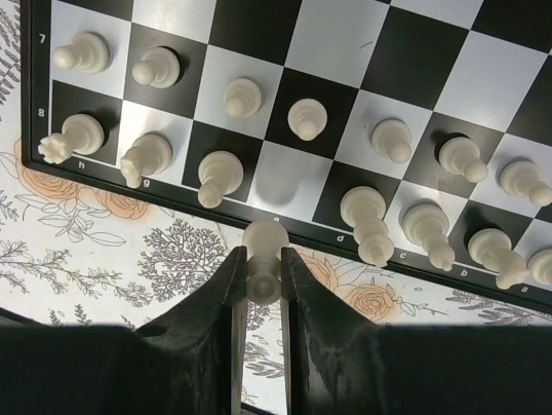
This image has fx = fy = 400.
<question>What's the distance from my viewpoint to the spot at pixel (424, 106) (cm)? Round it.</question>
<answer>16 cm</answer>
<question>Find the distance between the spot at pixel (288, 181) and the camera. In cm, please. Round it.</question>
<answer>18 cm</answer>
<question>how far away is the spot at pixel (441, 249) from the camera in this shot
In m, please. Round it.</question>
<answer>0.16 m</answer>
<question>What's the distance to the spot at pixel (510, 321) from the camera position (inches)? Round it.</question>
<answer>9 in</answer>
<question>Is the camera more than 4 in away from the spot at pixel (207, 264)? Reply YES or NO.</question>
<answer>YES</answer>
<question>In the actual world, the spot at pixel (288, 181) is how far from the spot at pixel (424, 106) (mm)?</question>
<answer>64 mm</answer>
